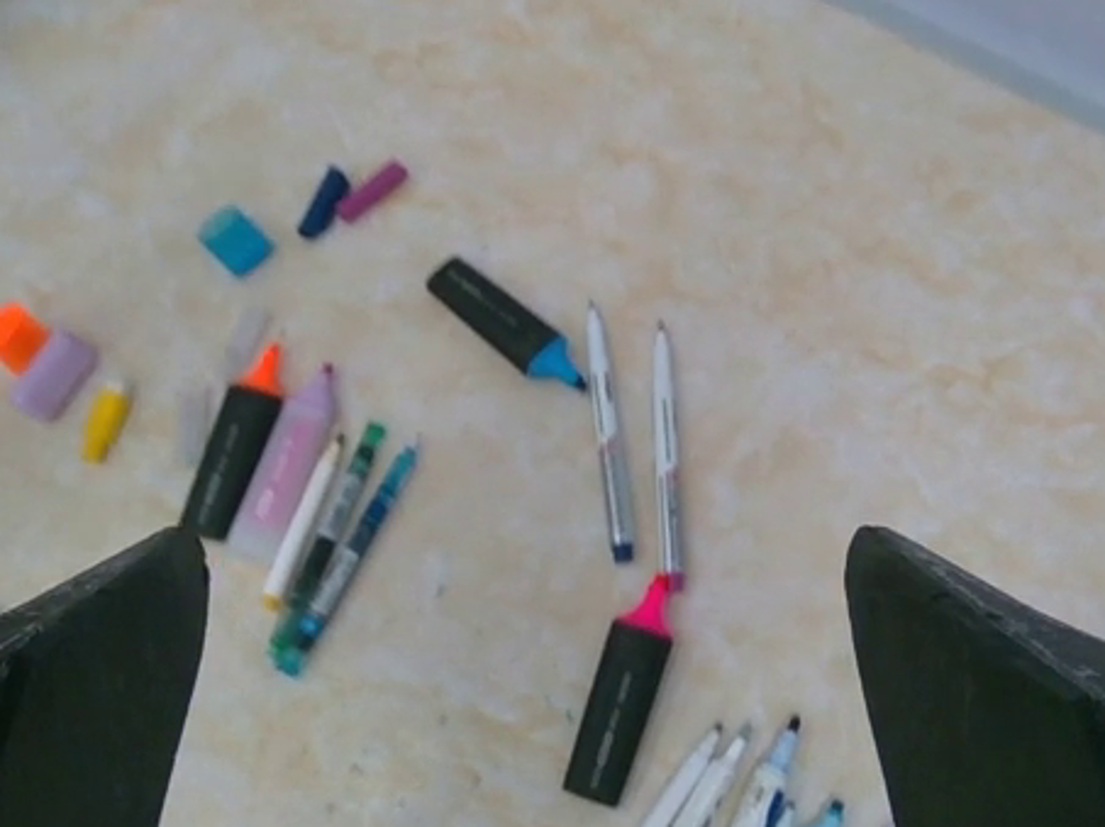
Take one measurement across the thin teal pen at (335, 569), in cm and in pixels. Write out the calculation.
Physical span: about 11.4 cm
Edges: (280, 666), (407, 444)
Span in the image = sqrt((407 - 280)^2 + (666 - 444)^2) = 256 px
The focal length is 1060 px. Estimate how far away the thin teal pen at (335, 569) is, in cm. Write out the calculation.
Distance from the camera = focal length * physical span / span in the image = 1060 * 11.4 / 256 = 47.2 cm
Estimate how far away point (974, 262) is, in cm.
53.5
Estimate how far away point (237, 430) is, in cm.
49.2
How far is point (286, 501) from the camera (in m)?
0.481
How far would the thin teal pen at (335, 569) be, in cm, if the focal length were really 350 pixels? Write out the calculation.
Distance from the camera = focal length * physical span / span in the image = 350 * 11.4 / 256 = 15.6 cm
